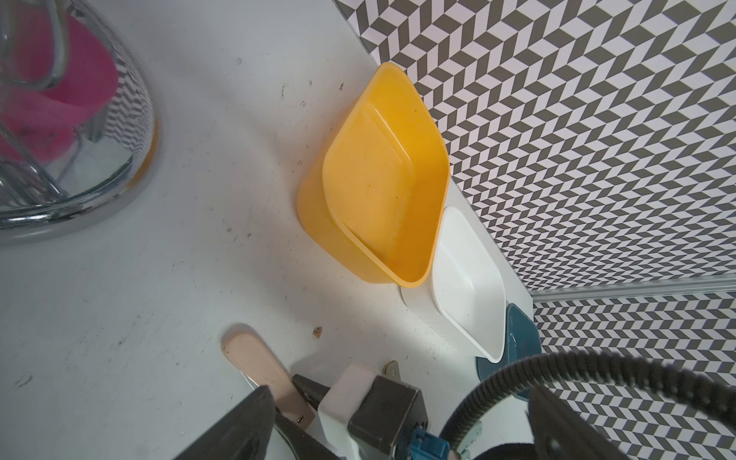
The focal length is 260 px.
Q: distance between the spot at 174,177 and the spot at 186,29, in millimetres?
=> They're about 127 mm apart.
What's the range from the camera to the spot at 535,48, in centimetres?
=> The spot at 535,48 sits about 37.7 cm away.
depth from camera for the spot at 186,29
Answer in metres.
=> I'd estimate 0.220 m.
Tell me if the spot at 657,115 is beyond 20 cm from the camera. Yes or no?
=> Yes
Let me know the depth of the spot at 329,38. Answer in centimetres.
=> It's 34.9 cm away.
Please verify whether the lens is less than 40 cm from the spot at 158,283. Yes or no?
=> Yes
